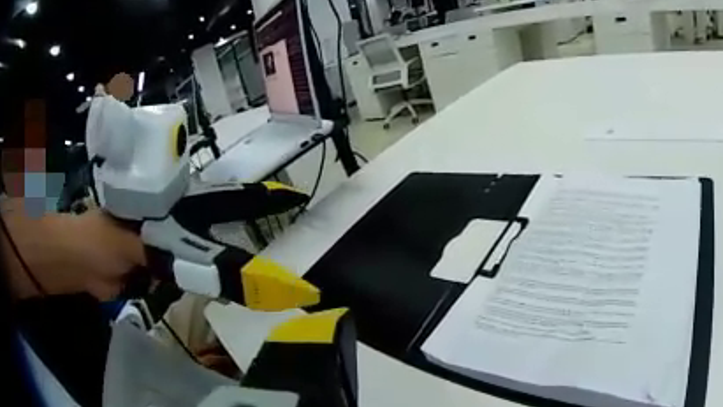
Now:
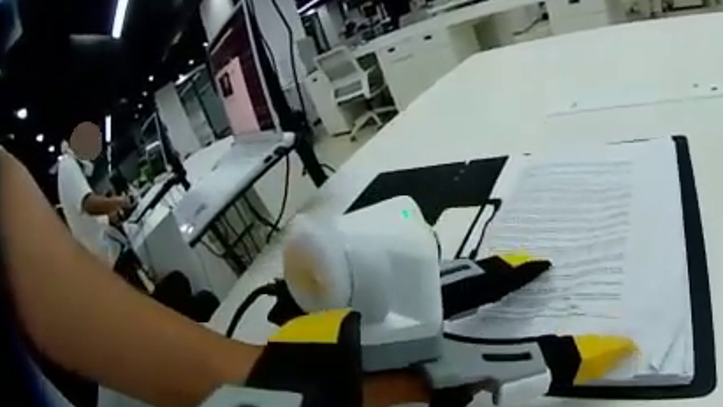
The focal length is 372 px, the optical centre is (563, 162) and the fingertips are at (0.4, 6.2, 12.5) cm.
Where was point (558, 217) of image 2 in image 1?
[581, 244]
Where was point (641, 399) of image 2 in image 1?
out of view
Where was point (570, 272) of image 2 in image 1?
[586, 298]
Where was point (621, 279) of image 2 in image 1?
[633, 311]
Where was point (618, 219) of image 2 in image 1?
[637, 253]
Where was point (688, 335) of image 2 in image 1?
[684, 373]
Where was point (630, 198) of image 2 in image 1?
[652, 234]
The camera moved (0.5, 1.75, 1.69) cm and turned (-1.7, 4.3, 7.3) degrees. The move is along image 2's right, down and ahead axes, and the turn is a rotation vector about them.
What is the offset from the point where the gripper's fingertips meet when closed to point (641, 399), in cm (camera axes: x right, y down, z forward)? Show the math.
Same point in image 1: out of view, so can't triangulate
Estimated depth ≈ 19.6 cm
Right of the camera ≈ 4.9 cm
Down from the camera ≈ 14.9 cm
From the fingertips = (right, down, depth) - fingertips = (4.9, 14.9, 19.6) - (0.4, 6.2, 12.5) = (4.5, 8.7, 7.1) cm
Between the fingers? no
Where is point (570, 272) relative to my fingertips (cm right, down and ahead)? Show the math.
Same point in image 1: (586, 298)
Lens distortion: too large to triangulate
Estimated depth ≈ 29.2 cm
Right of the camera ≈ 0.6 cm
Down from the camera ≈ 8.9 cm
From the fingertips = (right, down, depth) - fingertips = (0.6, 8.9, 29.2) - (0.4, 6.2, 12.5) = (0.2, 2.7, 16.7) cm
Between the fingers? no
